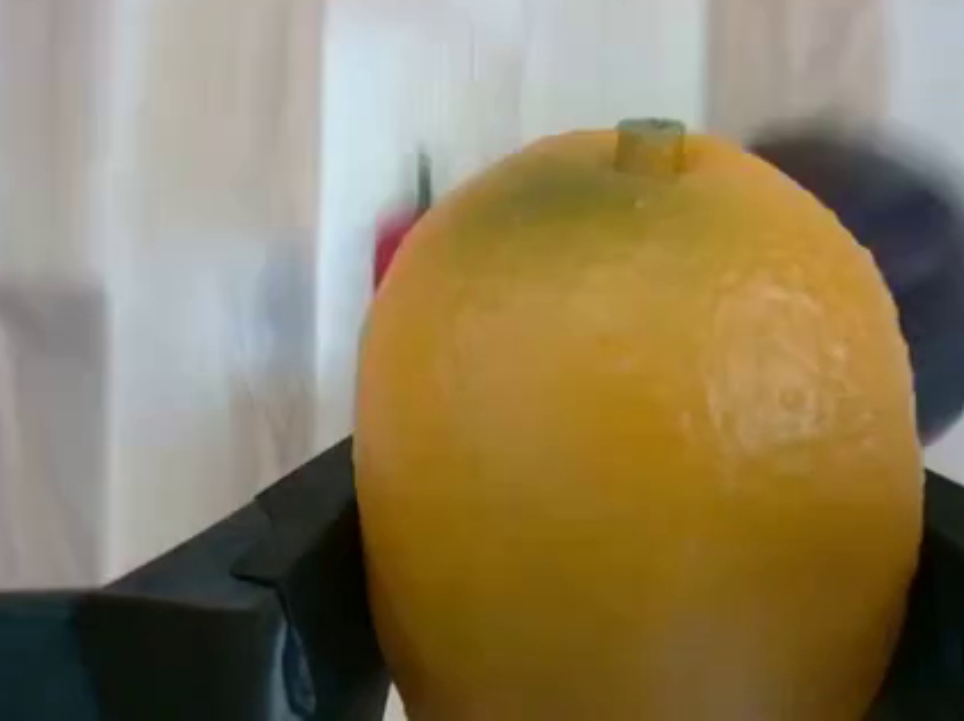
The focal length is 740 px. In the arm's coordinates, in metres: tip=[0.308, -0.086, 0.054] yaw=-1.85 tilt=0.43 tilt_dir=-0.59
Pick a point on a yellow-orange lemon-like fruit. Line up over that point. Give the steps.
Yellow-orange lemon-like fruit: at (637, 424)
Spot straight below the gripper: (598, 446)
Offset right in the picture ≈ -0.009 m (measured in the arm's xy plane; from this camera angle, the point appears right of the landing spot)
Offset up in the picture ≈ 0.008 m
Picture right, in the arm's axes = (cos(yaw), sin(yaw)) = (cos(-1.85), sin(-1.85)) = (-0.276, -0.961)
Picture up, in the arm's axes = (-sin(yaw), cos(yaw)) = (0.961, -0.276)
Move = offset right · picture right + offset up · picture up = -0.009 · (-0.276, -0.961) + 0.008 · (0.961, -0.276) = (0.010, 0.006) m
Goal = tip + move = (0.308, -0.086) + (0.010, 0.006) = (0.318, -0.080) m
Length of the move = √(0.010² + 0.006²) = 0.012 m
Lined up to begin with (within 0.02 m)? 0.012 < 0.02, so yes
